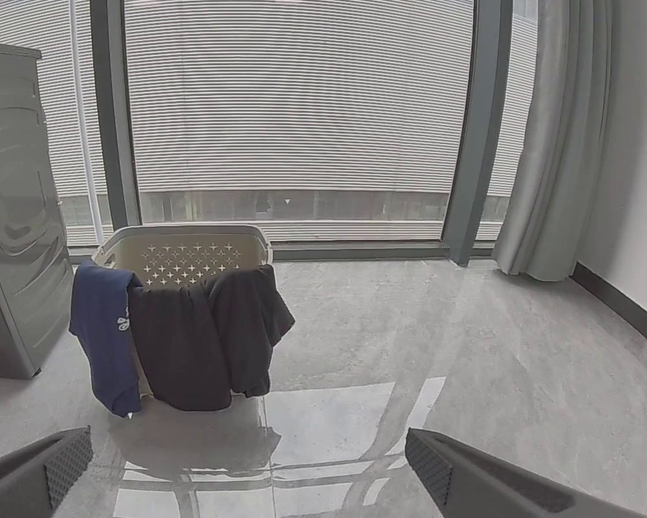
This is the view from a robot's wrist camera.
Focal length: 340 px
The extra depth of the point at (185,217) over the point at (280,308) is sixty-eight centimetres.
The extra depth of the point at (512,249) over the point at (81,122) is forty-four centimetres.
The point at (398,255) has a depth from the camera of one hundred fifty-nine centimetres.
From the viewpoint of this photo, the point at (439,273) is one hundred fifty-one centimetres away.
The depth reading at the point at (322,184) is one hundred forty-four centimetres.
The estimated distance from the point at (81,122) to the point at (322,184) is one hundred two centimetres.
